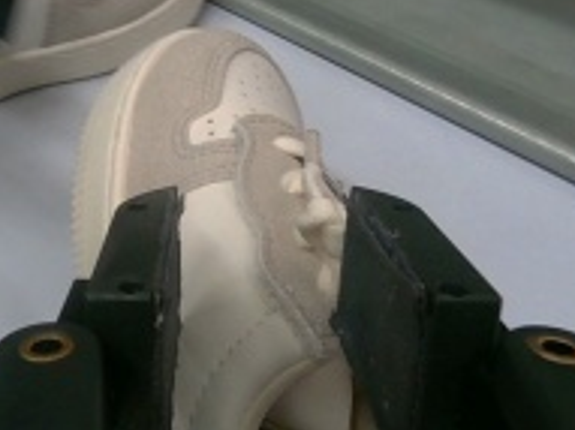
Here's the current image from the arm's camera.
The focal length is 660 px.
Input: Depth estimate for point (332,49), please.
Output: 27.1 centimetres.
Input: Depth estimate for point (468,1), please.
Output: 29.1 centimetres.
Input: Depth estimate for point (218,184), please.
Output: 11.8 centimetres.
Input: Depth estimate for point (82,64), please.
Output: 26.0 centimetres.
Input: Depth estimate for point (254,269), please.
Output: 9.8 centimetres.
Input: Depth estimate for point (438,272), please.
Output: 7.8 centimetres.
